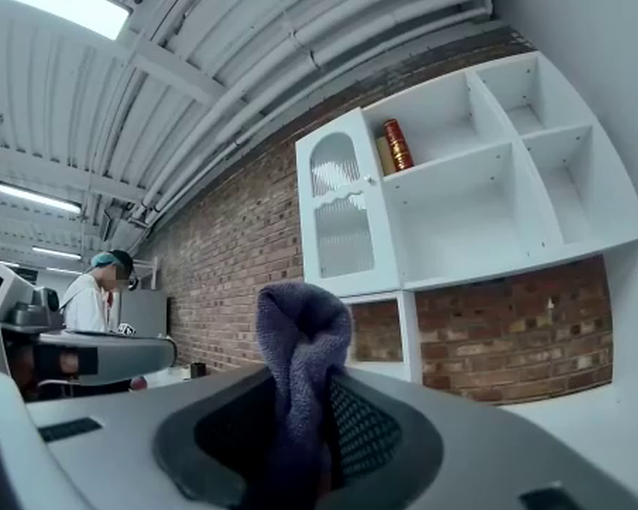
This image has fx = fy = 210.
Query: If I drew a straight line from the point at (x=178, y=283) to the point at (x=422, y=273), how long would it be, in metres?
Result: Approximately 2.256 metres.
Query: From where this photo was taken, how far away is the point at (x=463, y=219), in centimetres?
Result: Approximately 68.3 centimetres.
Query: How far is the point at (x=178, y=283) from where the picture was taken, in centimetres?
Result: Approximately 198.8 centimetres.
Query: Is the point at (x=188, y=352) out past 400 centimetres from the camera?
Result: No.
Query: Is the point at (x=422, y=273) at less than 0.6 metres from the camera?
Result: No.
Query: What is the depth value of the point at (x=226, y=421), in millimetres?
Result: Approximately 61 millimetres.
